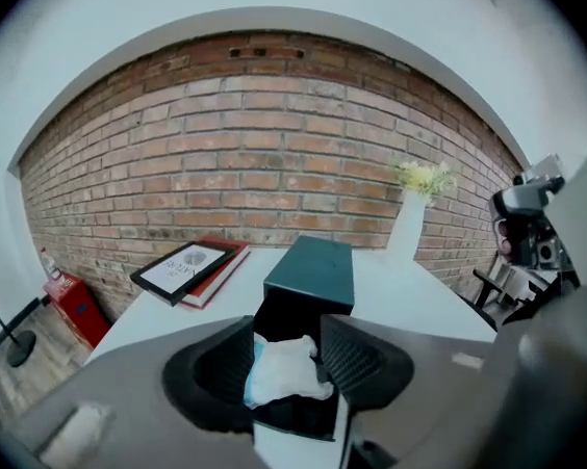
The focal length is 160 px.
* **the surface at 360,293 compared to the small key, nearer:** No small key in this image.
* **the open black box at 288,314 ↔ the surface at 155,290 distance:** 24.7cm.
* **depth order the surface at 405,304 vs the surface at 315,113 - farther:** The surface at 315,113.
